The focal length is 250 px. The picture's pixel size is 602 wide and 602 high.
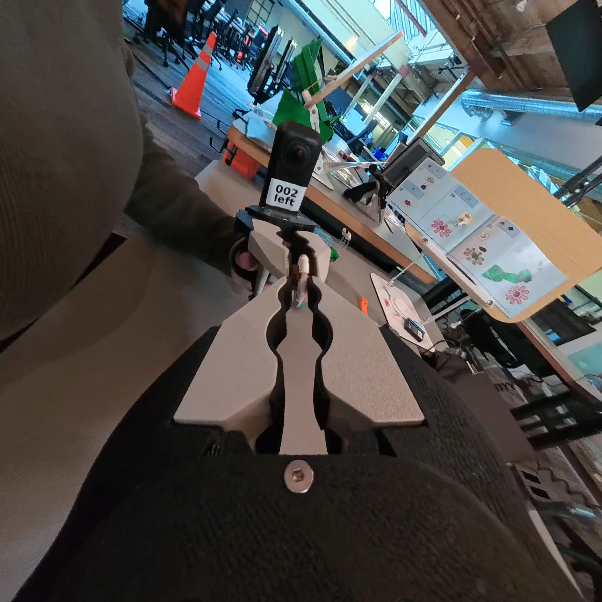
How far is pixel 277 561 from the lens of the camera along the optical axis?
0.131ft

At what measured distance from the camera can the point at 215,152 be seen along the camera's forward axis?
8.057 feet

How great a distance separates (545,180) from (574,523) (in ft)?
16.45

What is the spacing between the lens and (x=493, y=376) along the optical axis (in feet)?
9.51

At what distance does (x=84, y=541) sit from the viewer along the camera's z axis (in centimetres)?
4.5

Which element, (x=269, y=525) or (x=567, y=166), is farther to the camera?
(x=567, y=166)

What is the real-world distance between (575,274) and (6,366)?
2.715 feet

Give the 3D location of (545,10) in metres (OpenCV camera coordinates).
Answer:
(3.358, -3.991, 3.470)

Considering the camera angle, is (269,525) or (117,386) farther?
(117,386)

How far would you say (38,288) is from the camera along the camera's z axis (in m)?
0.15

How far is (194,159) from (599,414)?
3139 mm

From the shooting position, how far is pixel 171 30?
10.605ft

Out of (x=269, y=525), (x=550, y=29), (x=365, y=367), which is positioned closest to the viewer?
(x=269, y=525)

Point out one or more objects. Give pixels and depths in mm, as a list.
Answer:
- open instruction booklet (472, 247): 541 mm

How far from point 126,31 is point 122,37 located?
4.76 m

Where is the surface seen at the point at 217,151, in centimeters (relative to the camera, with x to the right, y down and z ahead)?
(-82.5, -148.3, 250.3)

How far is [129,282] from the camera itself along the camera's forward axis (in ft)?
0.87

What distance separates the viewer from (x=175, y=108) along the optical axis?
2571 millimetres
